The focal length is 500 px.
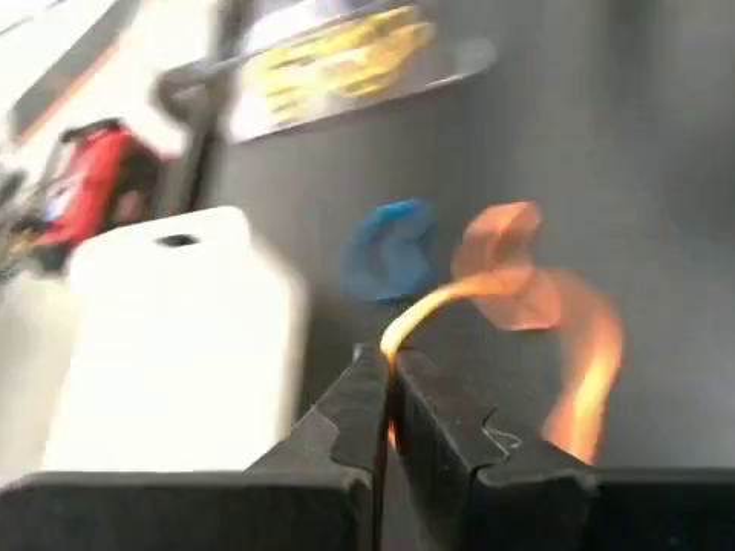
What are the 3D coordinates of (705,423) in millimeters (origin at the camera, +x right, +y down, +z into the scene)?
(142, 62, 213)

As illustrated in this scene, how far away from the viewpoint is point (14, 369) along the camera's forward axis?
1.88 metres

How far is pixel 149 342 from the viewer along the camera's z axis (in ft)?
1.14

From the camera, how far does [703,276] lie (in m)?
0.23

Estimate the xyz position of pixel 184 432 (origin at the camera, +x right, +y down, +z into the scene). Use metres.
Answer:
(-0.121, 0.104, 0.320)

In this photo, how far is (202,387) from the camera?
325mm

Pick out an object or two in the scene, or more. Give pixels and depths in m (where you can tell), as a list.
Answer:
- white basket (181, 360): 0.342 m
- orange band (510, 276)

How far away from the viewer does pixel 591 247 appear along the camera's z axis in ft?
0.86

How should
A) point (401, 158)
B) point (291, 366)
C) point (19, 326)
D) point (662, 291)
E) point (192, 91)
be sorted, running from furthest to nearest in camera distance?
point (19, 326) → point (192, 91) → point (401, 158) → point (291, 366) → point (662, 291)

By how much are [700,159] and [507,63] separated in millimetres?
134

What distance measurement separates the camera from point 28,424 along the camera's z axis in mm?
1710

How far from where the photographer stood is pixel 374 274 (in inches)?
12.35

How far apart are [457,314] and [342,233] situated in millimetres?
102

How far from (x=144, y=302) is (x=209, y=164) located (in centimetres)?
14.8

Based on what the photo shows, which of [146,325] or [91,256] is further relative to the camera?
[146,325]

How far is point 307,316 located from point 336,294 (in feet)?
0.08

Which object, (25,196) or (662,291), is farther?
(25,196)

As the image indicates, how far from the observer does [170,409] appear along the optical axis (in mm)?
330
